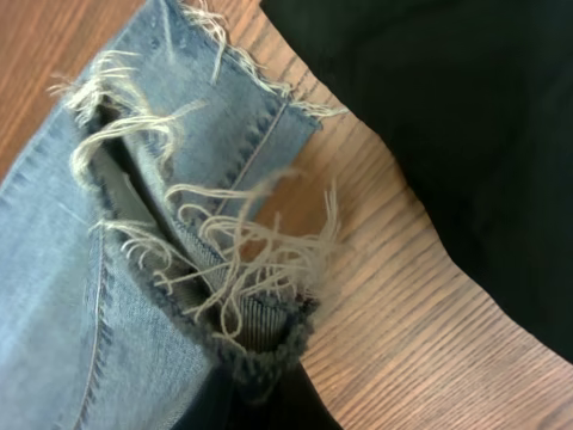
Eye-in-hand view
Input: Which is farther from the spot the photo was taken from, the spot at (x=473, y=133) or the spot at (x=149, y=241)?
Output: The spot at (x=149, y=241).
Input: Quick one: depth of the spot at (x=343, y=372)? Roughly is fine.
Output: About 0.26 metres.
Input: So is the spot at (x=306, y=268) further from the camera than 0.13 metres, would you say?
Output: Yes.
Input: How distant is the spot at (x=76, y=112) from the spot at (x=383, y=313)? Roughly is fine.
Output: About 0.24 metres.
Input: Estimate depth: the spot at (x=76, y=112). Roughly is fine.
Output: About 0.25 metres.
